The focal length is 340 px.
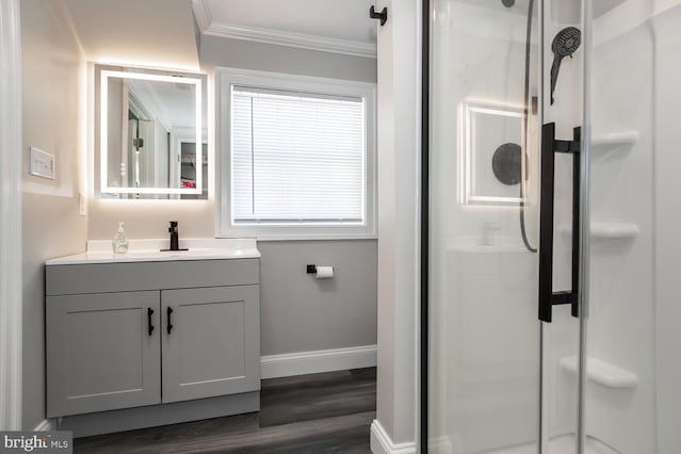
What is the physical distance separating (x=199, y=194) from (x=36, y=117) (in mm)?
909

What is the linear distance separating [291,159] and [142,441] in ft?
6.03

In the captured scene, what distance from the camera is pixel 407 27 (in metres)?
1.42

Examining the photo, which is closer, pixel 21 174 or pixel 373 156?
pixel 21 174

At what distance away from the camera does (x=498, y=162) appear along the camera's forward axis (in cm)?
109

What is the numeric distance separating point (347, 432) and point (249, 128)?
197cm

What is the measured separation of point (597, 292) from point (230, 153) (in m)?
2.16

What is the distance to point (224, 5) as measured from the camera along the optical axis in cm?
209

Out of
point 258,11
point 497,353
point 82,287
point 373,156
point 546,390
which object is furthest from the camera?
point 373,156

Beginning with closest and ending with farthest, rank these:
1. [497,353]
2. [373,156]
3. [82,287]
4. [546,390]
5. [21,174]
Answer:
[546,390] < [497,353] < [21,174] < [82,287] < [373,156]

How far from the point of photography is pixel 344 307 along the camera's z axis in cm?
256

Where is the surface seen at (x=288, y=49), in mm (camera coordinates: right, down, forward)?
(-371, -1259, 2437)

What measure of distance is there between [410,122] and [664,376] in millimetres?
1264

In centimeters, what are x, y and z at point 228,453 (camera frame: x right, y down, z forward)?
(-52, 105, 159)

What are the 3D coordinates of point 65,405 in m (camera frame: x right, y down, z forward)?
(-1.32, 0.85, 1.64)

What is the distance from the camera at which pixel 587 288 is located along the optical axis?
2.56 feet

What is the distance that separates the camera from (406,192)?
1438 mm

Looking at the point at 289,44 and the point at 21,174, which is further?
the point at 289,44

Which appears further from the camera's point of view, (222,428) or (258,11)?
(258,11)

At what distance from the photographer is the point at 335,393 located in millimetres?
2155

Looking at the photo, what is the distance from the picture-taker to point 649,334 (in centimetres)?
120

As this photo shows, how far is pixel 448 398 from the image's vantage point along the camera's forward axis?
4.28 feet

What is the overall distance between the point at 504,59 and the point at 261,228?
1785 millimetres
